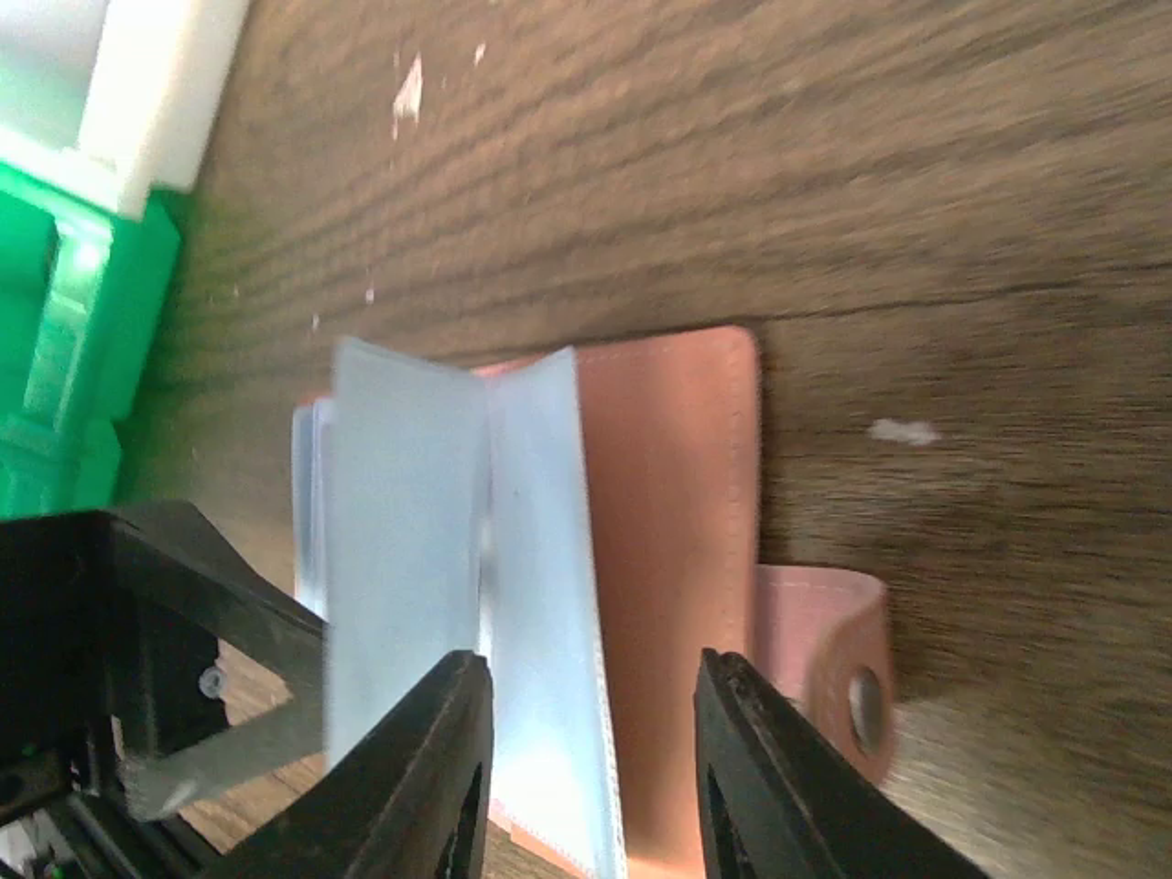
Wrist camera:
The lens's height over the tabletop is 114 millimetres.
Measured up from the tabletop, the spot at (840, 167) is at 0 millimetres.
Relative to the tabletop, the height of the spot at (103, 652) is 68 millimetres.
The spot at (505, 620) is 16 millimetres above the tabletop.
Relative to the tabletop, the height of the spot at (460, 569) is 25 millimetres.
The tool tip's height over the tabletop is 41 millimetres.
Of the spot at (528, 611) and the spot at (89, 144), the spot at (89, 144) is higher.
